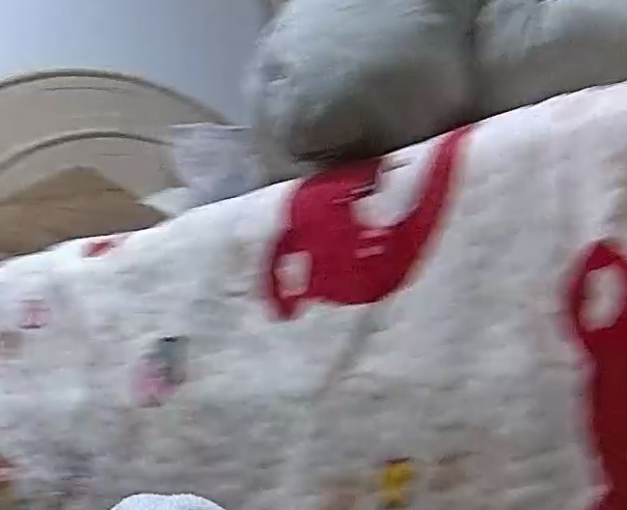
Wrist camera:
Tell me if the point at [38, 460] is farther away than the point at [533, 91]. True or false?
True
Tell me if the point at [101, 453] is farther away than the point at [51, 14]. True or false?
False
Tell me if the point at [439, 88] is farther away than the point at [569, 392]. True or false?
True
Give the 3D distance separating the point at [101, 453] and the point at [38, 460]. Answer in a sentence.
The distance is about 12.3 cm.
